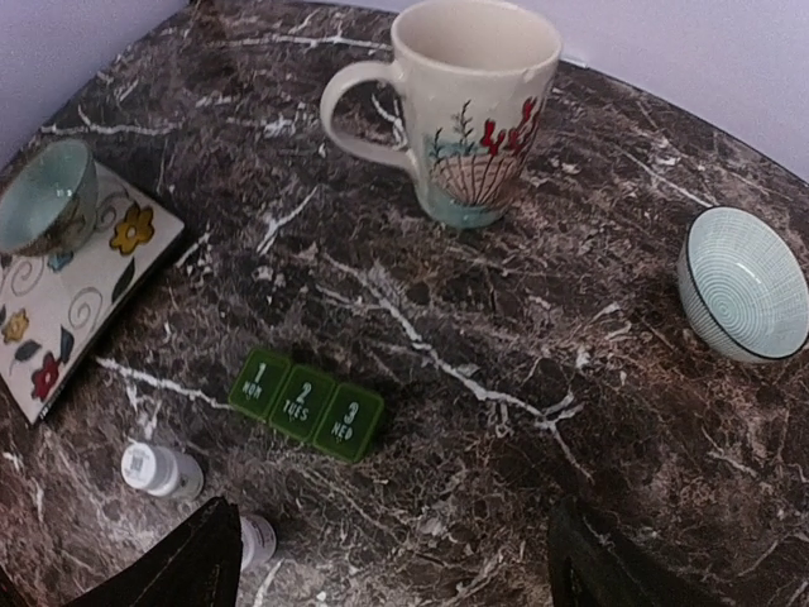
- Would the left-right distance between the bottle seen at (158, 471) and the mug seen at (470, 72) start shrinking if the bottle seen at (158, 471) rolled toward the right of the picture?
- Yes.
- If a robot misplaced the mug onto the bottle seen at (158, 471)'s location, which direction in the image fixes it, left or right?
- Right.
